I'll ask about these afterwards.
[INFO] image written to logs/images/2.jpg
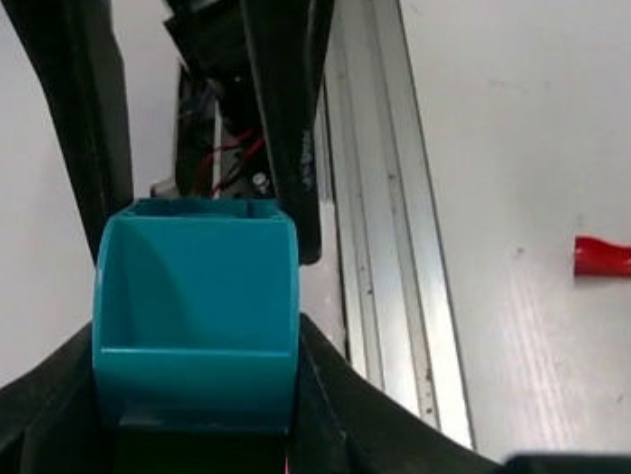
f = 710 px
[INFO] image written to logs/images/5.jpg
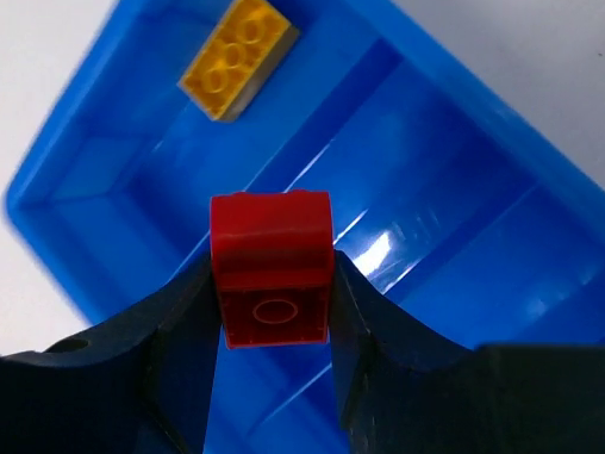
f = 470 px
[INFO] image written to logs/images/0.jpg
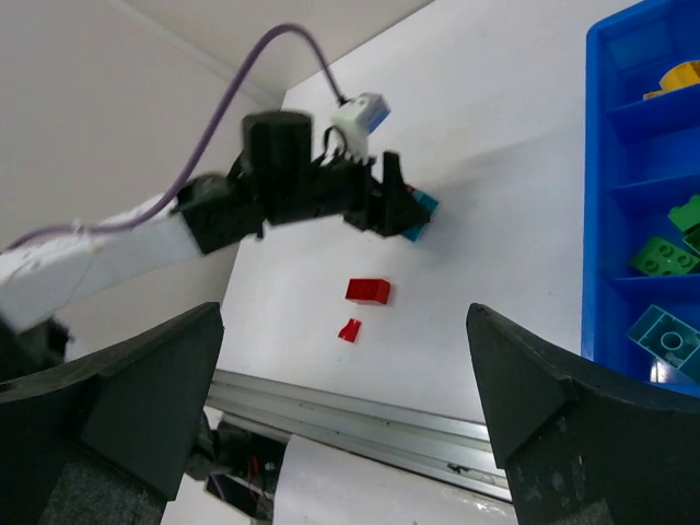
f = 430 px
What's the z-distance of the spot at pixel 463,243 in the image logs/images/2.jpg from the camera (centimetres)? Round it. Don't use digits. forty-seven centimetres
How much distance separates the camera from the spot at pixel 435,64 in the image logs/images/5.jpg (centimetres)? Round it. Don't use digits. fifteen centimetres
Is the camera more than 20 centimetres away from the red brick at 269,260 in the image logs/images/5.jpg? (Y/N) N
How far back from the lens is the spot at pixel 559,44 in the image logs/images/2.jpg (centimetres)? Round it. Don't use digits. fifty-four centimetres
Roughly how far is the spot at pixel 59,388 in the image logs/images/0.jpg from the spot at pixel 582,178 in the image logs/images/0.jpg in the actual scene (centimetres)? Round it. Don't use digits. forty-nine centimetres
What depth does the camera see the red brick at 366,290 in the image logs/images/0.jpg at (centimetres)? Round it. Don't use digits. fifty-nine centimetres
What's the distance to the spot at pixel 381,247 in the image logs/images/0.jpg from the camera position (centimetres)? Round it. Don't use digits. sixty-three centimetres
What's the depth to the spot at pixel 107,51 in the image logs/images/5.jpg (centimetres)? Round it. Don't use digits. twenty centimetres
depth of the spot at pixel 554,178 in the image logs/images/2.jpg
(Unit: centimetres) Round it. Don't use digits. forty-eight centimetres
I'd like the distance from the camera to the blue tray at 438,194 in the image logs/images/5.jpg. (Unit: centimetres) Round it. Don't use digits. twenty-four centimetres
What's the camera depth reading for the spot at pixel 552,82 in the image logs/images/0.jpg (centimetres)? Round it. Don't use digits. fifty-two centimetres
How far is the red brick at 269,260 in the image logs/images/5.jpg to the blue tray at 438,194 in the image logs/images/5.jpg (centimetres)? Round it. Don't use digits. fourteen centimetres
